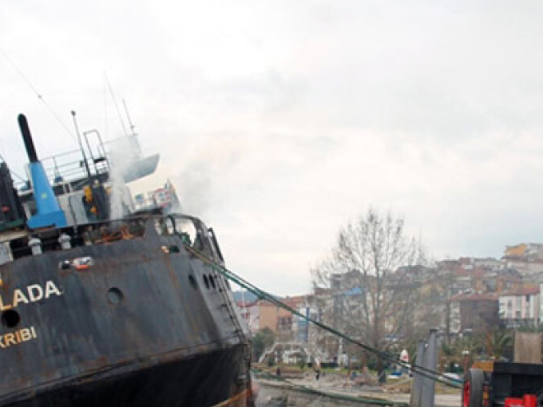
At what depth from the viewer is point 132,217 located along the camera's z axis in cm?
1805

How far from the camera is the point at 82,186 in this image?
22.9m

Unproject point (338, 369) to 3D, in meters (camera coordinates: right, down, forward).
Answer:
(5.21, 12.96, 69.22)

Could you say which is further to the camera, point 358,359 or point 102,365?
point 358,359

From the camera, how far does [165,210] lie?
2213 cm

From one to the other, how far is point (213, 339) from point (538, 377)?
6.57 meters

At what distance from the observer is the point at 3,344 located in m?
15.2

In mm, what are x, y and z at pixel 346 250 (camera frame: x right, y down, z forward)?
(4863, 3048, 58060)

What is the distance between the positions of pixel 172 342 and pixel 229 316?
397cm

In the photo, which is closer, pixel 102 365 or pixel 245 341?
pixel 102 365

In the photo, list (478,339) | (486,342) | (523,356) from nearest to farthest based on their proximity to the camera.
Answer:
(523,356), (486,342), (478,339)

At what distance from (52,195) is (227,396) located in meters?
5.90

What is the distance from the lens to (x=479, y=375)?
712 inches

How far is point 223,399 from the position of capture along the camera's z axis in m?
18.4

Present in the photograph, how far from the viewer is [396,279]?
192ft

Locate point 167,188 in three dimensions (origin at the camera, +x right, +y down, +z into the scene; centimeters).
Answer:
(-266, -37, 2302)

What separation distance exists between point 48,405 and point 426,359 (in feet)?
36.3

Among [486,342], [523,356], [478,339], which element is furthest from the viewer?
[478,339]

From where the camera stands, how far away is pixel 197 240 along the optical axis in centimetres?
2139

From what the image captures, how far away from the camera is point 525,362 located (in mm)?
20315

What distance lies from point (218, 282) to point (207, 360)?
3798 mm

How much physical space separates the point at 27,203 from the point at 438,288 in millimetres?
54966

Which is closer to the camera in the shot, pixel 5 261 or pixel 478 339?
pixel 5 261
